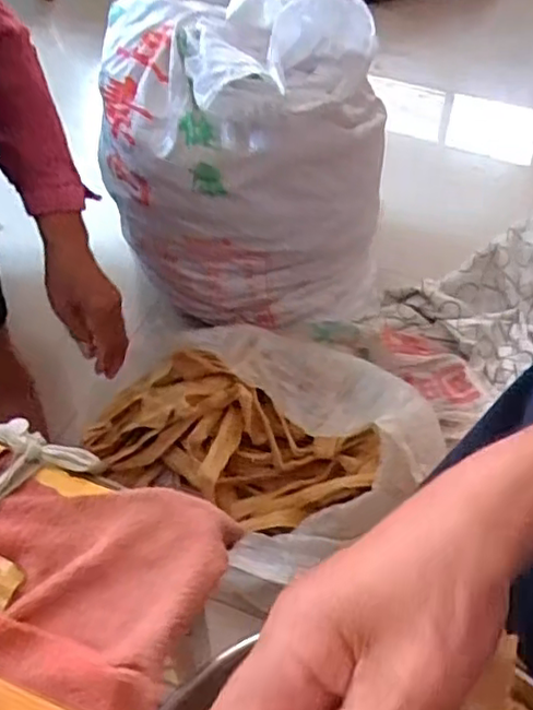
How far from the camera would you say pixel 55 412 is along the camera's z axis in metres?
1.141

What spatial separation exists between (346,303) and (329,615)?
78.6 cm

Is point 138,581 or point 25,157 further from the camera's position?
point 25,157

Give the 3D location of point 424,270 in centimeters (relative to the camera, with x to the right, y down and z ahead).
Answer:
(25.6, -13.7, 114.2)

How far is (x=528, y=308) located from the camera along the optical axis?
0.899m

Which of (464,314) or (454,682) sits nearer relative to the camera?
(454,682)

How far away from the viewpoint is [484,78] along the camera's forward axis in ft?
7.963

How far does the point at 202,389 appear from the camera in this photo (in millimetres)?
830

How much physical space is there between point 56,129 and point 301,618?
0.630 metres

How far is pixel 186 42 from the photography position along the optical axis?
77.6 centimetres

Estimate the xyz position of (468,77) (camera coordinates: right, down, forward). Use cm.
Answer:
(67.4, -92.7, 236.3)

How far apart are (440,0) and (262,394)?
1498 millimetres

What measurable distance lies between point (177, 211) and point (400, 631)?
70.6 cm

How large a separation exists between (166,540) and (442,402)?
0.516 m

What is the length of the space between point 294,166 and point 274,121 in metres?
0.074

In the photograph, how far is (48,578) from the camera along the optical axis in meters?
0.323

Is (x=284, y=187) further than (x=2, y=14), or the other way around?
(x=284, y=187)

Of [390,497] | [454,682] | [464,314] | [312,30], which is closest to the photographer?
[454,682]

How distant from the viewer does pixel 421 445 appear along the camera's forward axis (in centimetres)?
71.9

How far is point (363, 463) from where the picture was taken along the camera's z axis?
781 mm

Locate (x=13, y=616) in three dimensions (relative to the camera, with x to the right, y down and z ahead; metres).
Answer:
(-0.111, 0.115, 0.312)

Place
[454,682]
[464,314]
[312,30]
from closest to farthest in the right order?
[454,682] < [312,30] < [464,314]

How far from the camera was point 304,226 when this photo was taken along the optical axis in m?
0.875
